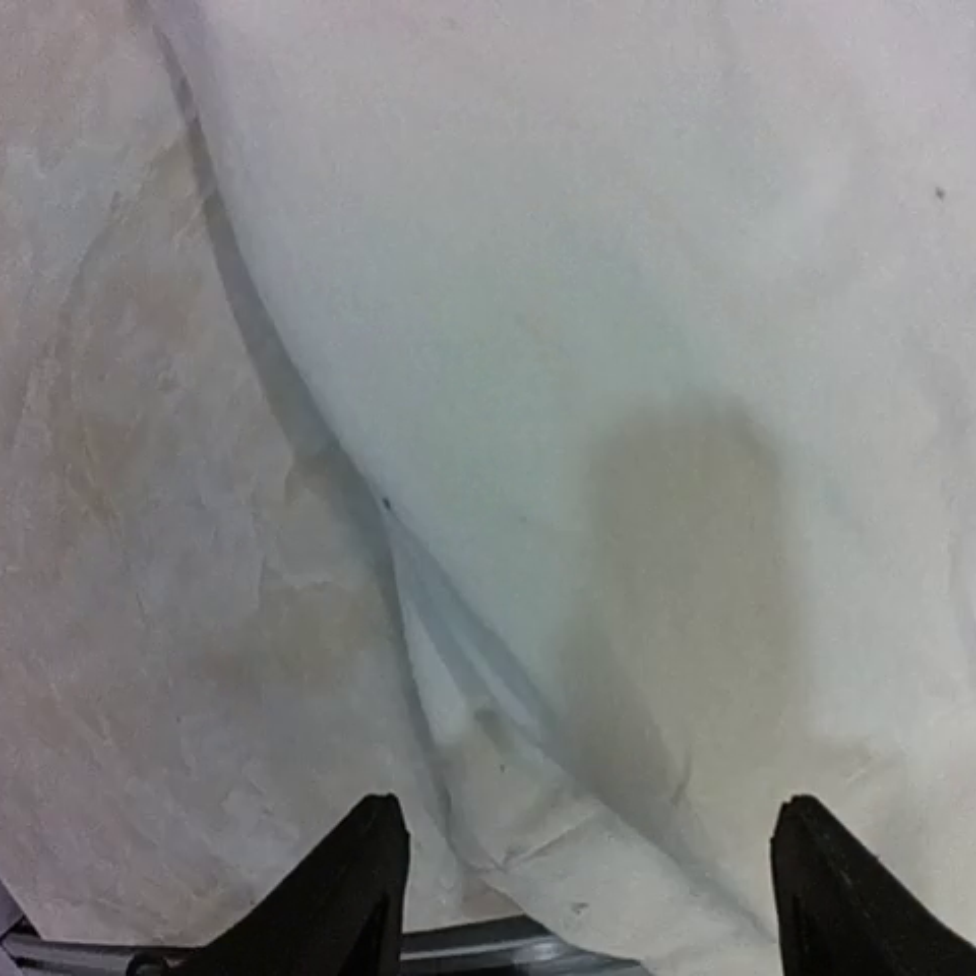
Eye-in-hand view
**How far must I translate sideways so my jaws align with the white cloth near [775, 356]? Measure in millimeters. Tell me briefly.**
Roughly 38 mm right for the white cloth near [775, 356].

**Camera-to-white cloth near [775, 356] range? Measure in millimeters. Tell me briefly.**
Maybe 136 mm.

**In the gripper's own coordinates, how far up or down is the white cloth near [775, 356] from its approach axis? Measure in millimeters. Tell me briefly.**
52 mm up relative to the gripper axis.

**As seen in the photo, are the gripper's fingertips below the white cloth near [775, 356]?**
Yes.

